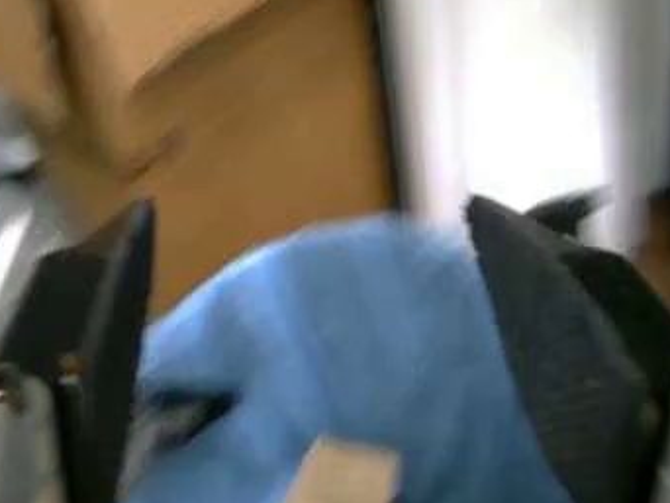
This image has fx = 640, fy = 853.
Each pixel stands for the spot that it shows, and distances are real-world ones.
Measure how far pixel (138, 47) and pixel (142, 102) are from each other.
87 mm

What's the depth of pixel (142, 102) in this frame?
622 mm

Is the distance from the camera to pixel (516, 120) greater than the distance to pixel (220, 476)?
yes

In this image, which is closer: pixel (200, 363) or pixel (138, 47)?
pixel (200, 363)

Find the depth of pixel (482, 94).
675 mm

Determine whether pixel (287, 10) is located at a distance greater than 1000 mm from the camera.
no

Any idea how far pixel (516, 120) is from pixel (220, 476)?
481 mm

